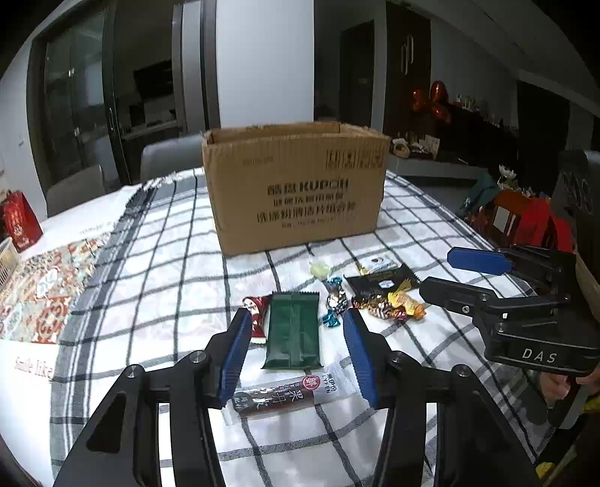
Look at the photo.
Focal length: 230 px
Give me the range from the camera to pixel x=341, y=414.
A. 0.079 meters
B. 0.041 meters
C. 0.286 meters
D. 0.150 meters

D

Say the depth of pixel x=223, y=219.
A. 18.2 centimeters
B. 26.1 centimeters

B

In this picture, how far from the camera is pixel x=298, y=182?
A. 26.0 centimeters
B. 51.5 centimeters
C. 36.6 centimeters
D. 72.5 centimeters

A

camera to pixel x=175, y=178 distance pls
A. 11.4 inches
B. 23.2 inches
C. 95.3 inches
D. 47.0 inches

B

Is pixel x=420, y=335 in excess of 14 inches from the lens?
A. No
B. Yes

A

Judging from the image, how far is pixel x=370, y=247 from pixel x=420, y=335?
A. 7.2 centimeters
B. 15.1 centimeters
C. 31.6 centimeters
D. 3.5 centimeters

B

